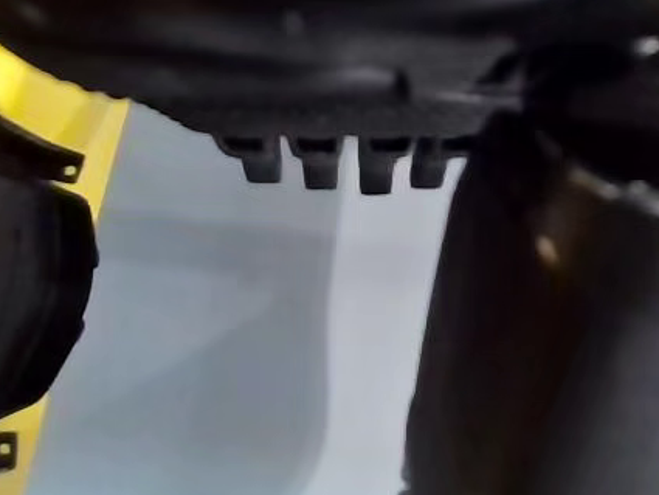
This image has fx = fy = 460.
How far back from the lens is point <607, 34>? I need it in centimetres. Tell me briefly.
From the viewpoint of this photo, point <607, 34> is 4.7 cm away.
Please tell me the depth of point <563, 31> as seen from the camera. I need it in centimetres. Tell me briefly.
From the lens, point <563, 31> is about 4.6 cm away.
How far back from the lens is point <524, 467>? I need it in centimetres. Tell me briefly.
In camera coordinates, point <524, 467> has a depth of 5.6 cm.
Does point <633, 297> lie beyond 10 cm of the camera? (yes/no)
No.
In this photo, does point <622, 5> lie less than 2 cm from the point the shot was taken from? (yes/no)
No.
